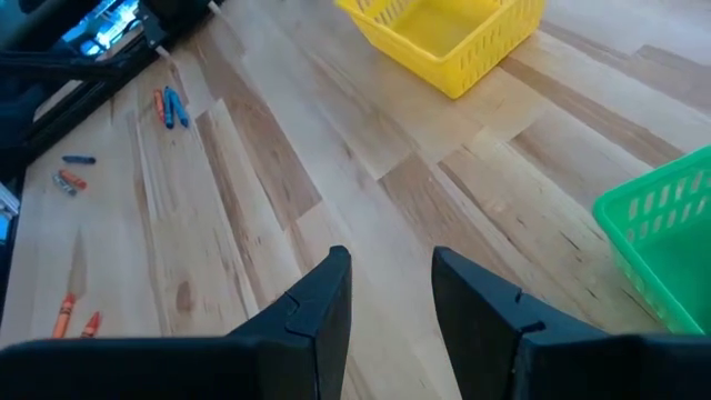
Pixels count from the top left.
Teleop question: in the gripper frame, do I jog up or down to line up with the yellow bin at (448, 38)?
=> Up.
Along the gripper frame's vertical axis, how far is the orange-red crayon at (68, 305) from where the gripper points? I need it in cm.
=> Down: 18 centimeters.
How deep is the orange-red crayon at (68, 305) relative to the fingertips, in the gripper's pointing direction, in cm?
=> ~22 centimeters.
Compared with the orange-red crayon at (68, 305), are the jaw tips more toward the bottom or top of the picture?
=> Top.
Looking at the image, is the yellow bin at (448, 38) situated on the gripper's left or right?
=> Right.
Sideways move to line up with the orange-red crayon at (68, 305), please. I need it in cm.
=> Left: 32 centimeters.
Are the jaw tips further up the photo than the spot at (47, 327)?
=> Yes.
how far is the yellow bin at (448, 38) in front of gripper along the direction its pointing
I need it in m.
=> ~0.26 meters.
